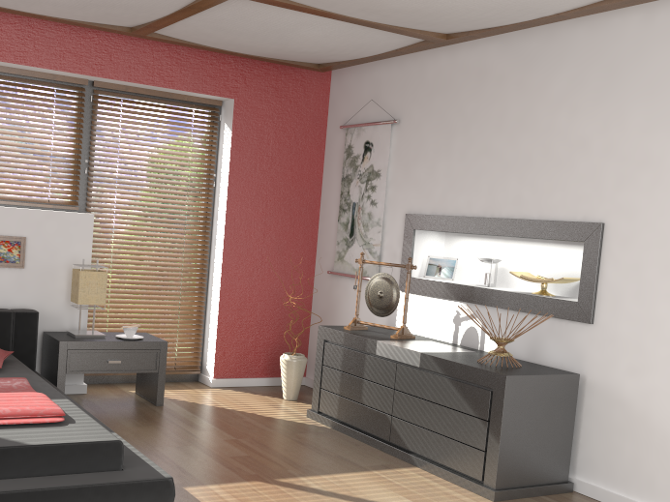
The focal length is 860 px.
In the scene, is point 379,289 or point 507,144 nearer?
point 507,144

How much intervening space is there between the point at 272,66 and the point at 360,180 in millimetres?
1076

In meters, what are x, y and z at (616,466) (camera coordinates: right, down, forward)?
(1.37, 1.05, 4.22)

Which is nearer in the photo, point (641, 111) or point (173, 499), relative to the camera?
point (173, 499)

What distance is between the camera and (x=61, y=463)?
326cm

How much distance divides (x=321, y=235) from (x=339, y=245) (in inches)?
11.3

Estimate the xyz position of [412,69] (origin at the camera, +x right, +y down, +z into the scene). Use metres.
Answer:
(0.51, -1.20, 5.78)

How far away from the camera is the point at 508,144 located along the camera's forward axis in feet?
16.4

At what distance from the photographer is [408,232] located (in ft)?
18.6

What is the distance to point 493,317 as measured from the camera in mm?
4997

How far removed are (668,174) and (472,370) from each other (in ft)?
4.26

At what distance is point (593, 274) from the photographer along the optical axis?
14.4ft

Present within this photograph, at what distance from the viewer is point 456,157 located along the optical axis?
17.6ft

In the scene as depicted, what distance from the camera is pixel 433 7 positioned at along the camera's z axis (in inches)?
164

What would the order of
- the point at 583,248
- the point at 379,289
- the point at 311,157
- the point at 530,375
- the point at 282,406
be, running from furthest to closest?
the point at 311,157 → the point at 282,406 → the point at 379,289 → the point at 583,248 → the point at 530,375

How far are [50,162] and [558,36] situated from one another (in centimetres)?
332

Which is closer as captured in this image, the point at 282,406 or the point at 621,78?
the point at 621,78

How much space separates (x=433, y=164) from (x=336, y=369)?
1.44 meters

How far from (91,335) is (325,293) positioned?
1902 mm

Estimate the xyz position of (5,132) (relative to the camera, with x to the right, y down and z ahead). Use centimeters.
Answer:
(-215, -78, 552)

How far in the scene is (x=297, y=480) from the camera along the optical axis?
13.5 feet

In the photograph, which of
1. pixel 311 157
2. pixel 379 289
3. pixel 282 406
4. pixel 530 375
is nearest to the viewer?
pixel 530 375

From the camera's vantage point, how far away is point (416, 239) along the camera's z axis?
18.6ft
